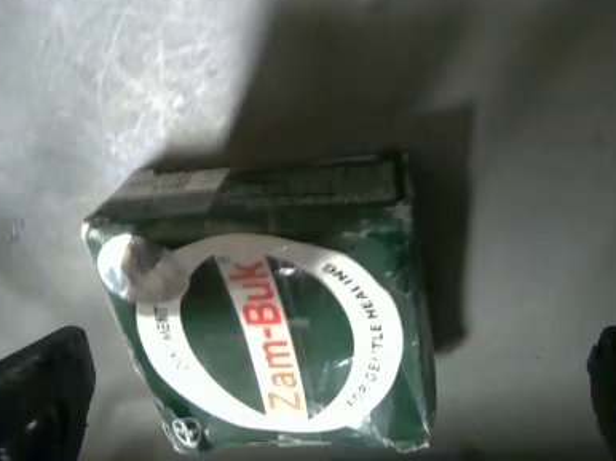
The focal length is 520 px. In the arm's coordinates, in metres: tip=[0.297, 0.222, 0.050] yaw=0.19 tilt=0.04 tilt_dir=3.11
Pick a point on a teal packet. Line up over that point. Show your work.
Teal packet: pixel (284, 356)
Where the gripper would land: (331, 336)
Error right in the picture ≈ -0.009 m
Error up in the picture ≈ -0.006 m
Picture right, in the arm's axes = (cos(yaw), sin(yaw)) = (cos(0.19), sin(0.19)) = (0.982, 0.189)
Picture up, in the arm's axes = (-sin(yaw), cos(yaw)) = (-0.189, 0.982)
Move = error right × picture right + error up × picture up = -0.009 × (0.982, 0.189) + (-0.006) × (-0.189, 0.982) = (-0.008, -0.008) m
Goal = tip + move = (0.297, 0.222) + (-0.008, -0.008) = (0.289, 0.214) m
Length of the move = √((-0.008)² + (-0.008)²) = 0.011 m
Lined up before the move (within 0.02 m)? 0.011 < 0.02, so yes
